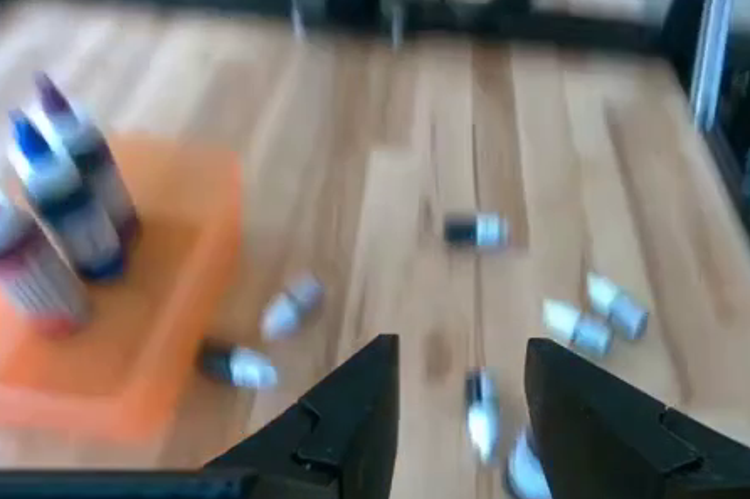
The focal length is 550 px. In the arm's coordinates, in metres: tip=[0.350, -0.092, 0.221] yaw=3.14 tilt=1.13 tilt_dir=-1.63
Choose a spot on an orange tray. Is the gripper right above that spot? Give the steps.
Orange tray: pixel (95, 383)
Going straight down, the gripper lands: below the image
Error right in the image: about -0.184 m
Error up in the image: about 0.116 m
Image right, in the arm's axes = (cos(yaw), sin(yaw)) = (cos(3.14), sin(3.14)) = (-1.000, 0.002)
Image up, in the arm's axes = (-sin(yaw), cos(yaw)) = (-0.002, -1.000)
Move = error right * image right + error up * image up = -0.184 * (-1.000, 0.002) + 0.116 * (-0.002, -1.000) = (0.184, -0.116) m
New position = tip + move = (0.350, -0.092) + (0.184, -0.116) = (0.534, -0.208) m
Length of the move = sqrt(0.184^2 + (-0.116)^2) = 0.218 m
Lined up (within 0.02 m)? 0.218 >= 0.02, so no
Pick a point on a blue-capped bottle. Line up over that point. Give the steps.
Blue-capped bottle: pixel (73, 214)
Going straight down, the gripper lands: below the image
Error right in the image: about -0.200 m
Error up in the image: about 0.182 m
Image right, in the arm's axes = (cos(yaw), sin(yaw)) = (cos(3.14), sin(3.14)) = (-1.000, 0.002)
Image up, in the arm's axes = (-sin(yaw), cos(yaw)) = (-0.002, -1.000)
Move = error right * image right + error up * image up = -0.200 * (-1.000, 0.002) + 0.182 * (-0.002, -1.000) = (0.200, -0.182) m
New position = tip + move = (0.350, -0.092) + (0.200, -0.182) = (0.550, -0.274) m
Length of the move = sqrt(0.200^2 + (-0.182)^2) = 0.270 m
Lined up to begin with (within 0.02 m)? 0.270 >= 0.02, so no
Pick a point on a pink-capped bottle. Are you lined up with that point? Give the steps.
Pink-capped bottle: pixel (12, 251)
Going straight down, the gripper lands: below the image
Error right in the image: about -0.214 m
Error up in the image: about 0.145 m
Image right, in the arm's axes = (cos(yaw), sin(yaw)) = (cos(3.14), sin(3.14)) = (-1.000, 0.002)
Image up, in the arm's axes = (-sin(yaw), cos(yaw)) = (-0.002, -1.000)
Move = error right * image right + error up * image up = -0.214 * (-1.000, 0.002) + 0.145 * (-0.002, -1.000) = (0.214, -0.145) m
New position = tip + move = (0.350, -0.092) + (0.214, -0.145) = (0.564, -0.237) m
Length of the move = sqrt(0.214^2 + (-0.145)^2) = 0.258 m
Lined up (within 0.02 m)? 0.258 >= 0.02, so no
